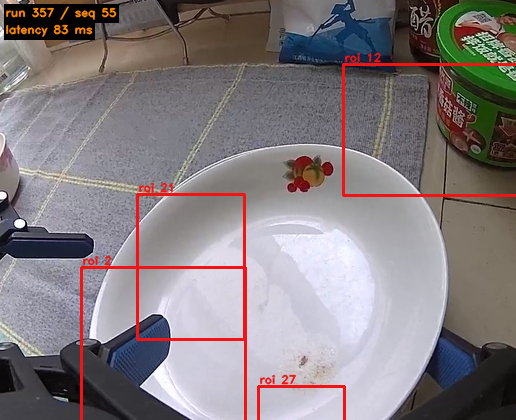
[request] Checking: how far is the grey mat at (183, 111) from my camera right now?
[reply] 348 millimeters
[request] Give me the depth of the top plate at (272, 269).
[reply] 170 millimeters
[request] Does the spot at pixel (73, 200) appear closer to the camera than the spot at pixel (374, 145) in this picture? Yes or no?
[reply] no
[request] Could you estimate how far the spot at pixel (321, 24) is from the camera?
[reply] 299 millimeters
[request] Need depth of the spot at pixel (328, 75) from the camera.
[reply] 319 millimeters
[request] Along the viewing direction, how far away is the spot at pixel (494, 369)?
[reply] 68 millimeters
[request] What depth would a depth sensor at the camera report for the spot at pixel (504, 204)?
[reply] 210 millimeters
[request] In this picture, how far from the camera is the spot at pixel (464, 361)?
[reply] 85 millimeters
